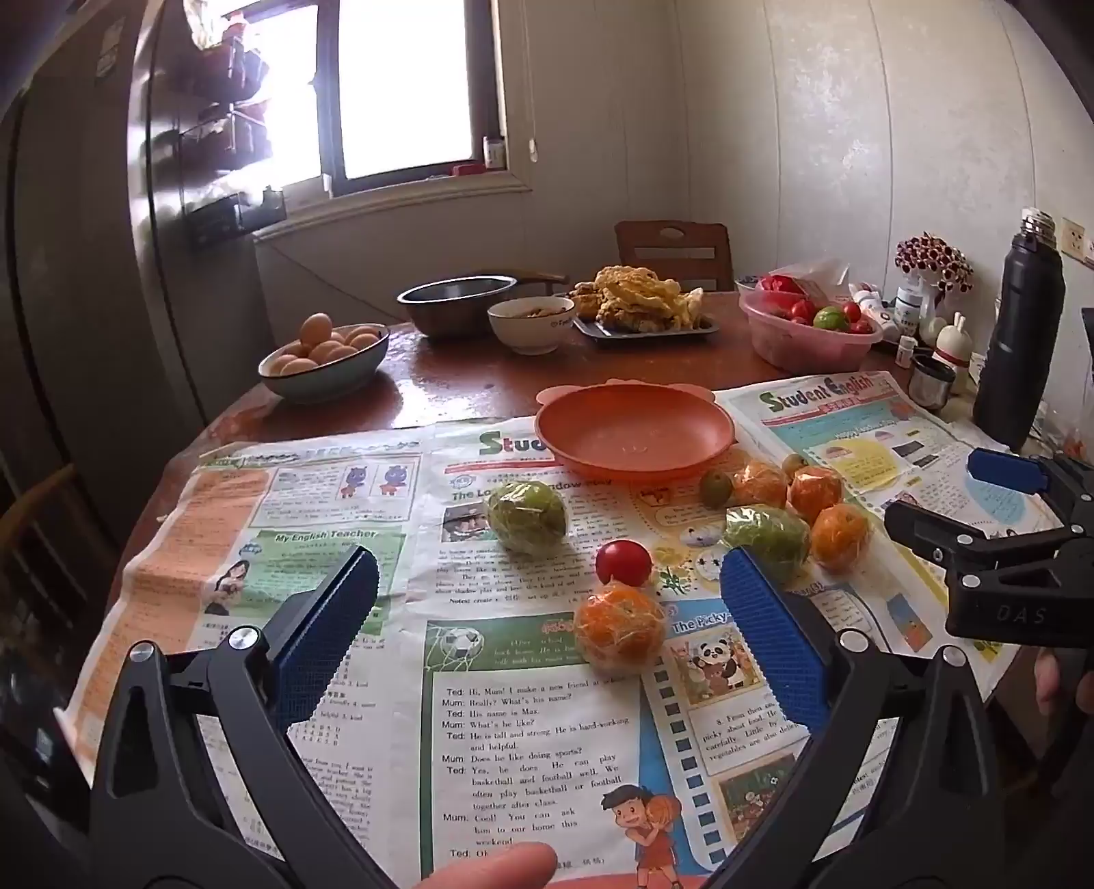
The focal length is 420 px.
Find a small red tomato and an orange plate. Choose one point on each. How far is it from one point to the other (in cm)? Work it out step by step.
Small red tomato: at (621, 560), depth: about 21.2 cm
Orange plate: at (621, 430), depth: about 35.7 cm
Difference across the image: about 7.4 cm
Depth difference = 35.7 - 21.2 = 14.5 cm
Straight-line distance = sqrt(difference across the image^2 + depth difference^2) = sqrt(7.4^2 + 14.5^2) = 16.3 cm
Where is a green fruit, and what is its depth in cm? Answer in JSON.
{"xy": [829, 319], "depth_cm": 41.2}
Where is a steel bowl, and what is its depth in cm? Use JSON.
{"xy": [446, 310], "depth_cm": 56.4}
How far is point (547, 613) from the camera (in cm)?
20.9
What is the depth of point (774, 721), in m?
0.138
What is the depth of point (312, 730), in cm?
14.1
